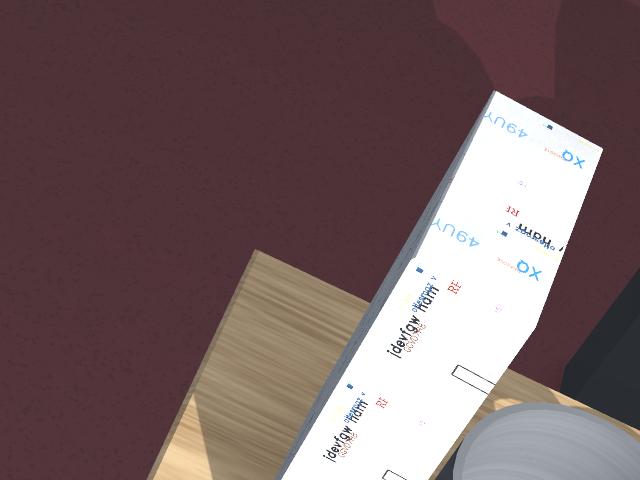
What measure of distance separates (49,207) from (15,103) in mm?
171

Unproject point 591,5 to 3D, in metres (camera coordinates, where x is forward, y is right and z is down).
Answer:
(2.585, 0.437, -0.377)

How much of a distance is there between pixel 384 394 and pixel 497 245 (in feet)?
0.192

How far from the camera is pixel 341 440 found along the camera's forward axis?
498mm

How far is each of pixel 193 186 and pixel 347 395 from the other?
1538mm

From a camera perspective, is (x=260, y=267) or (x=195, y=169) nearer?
(x=260, y=267)

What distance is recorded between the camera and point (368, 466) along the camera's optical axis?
501mm

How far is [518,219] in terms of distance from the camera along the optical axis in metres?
0.468

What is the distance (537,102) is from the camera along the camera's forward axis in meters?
2.366

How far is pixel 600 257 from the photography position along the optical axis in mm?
2186

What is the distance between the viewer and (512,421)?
1.712 ft

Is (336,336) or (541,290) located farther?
(336,336)

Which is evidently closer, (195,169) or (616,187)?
(195,169)

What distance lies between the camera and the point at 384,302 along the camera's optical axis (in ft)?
1.523

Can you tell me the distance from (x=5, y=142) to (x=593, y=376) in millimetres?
757

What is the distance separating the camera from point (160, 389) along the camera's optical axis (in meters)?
1.784

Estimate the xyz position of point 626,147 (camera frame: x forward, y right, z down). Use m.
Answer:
(2.368, 0.452, -0.136)
